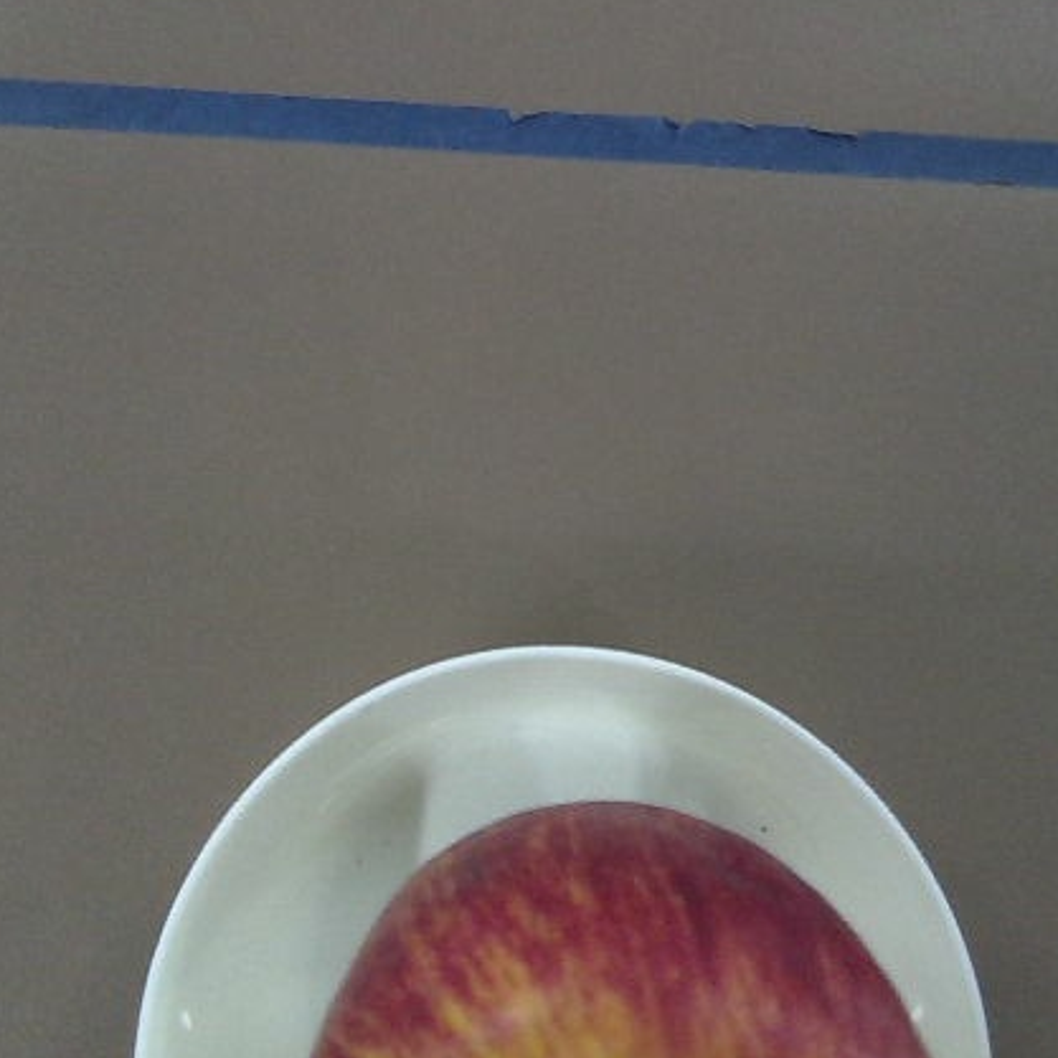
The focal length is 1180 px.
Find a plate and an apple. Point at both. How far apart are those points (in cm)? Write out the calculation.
Plate: at (480, 737), depth: about 19.9 cm
Apple: at (589, 952), depth: about 15.4 cm
Offset in the image plane: about 2.5 cm
Depth offset = 19.9 - 15.4 = 4.5 cm
Total distance = sqrt(offset in the image plane^2 + depth offset^2) = sqrt(2.5^2 + 4.5^2) = 5.1 cm
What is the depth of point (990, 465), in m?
0.226
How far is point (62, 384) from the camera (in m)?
0.227
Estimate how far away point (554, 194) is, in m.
0.233
